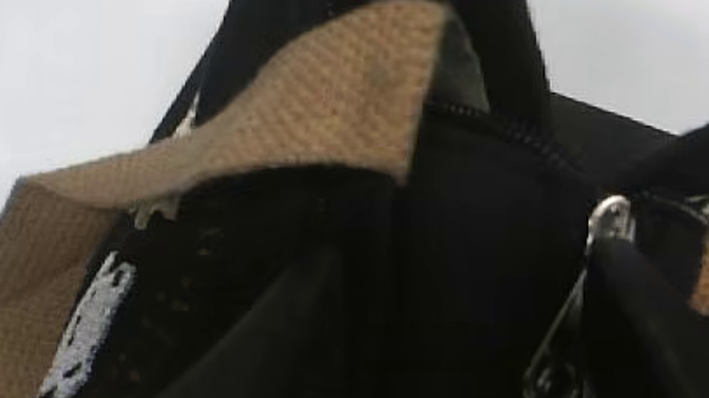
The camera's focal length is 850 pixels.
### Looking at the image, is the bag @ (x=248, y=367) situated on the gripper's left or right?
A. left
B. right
A

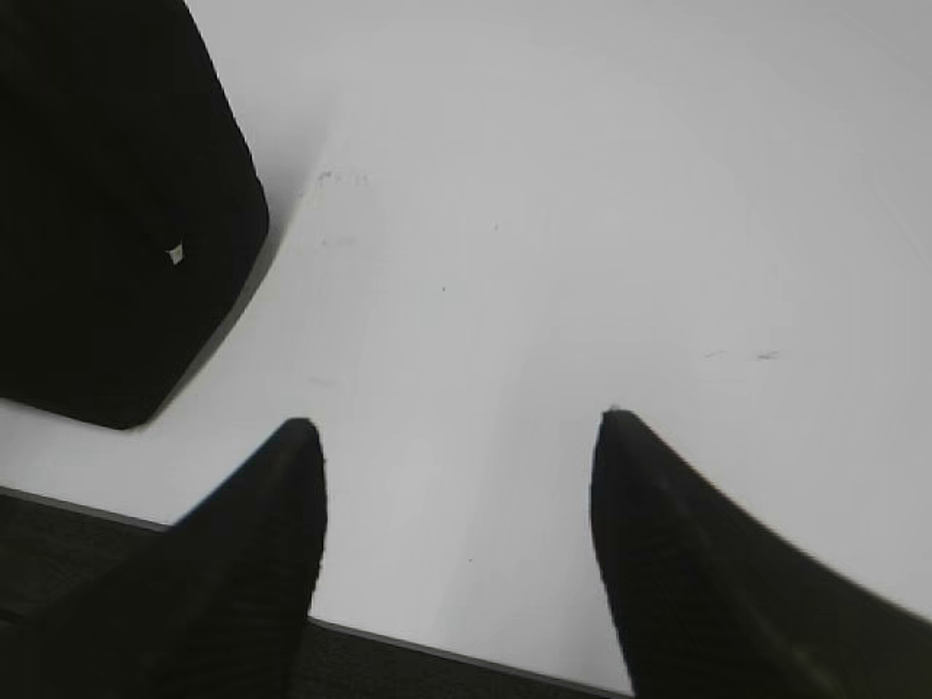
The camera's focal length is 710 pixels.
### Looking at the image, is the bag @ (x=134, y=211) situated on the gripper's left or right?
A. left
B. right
A

